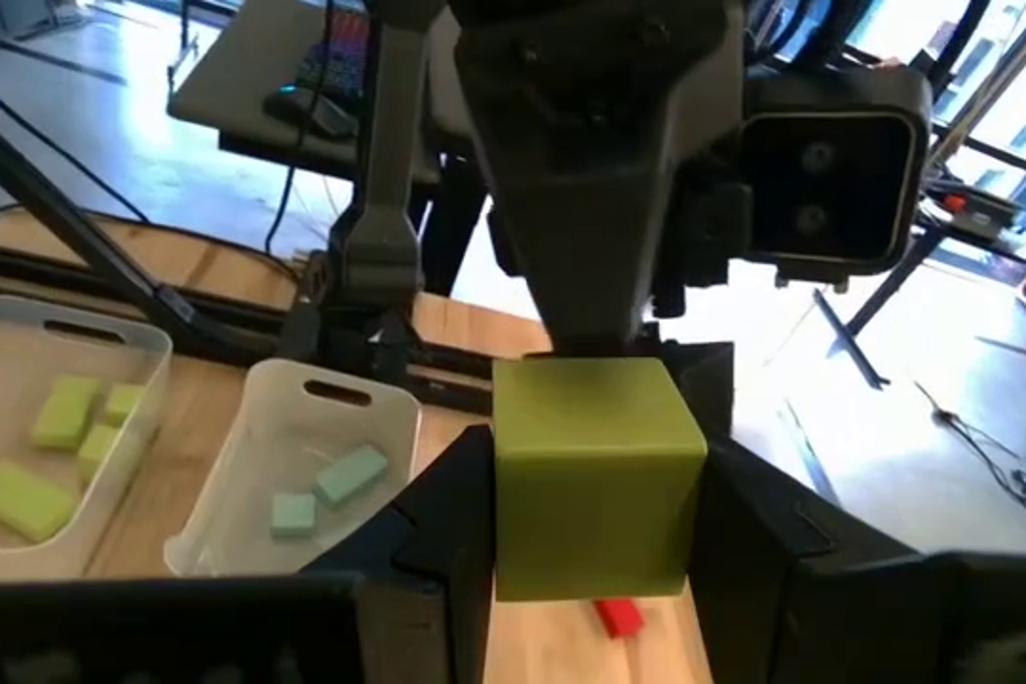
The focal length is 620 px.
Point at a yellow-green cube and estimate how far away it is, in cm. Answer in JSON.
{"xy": [597, 434], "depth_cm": 8.3}
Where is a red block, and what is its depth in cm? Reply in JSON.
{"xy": [622, 620], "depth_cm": 51.1}
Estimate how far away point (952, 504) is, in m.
2.395
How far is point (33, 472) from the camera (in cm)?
44.5
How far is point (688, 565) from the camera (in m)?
0.094
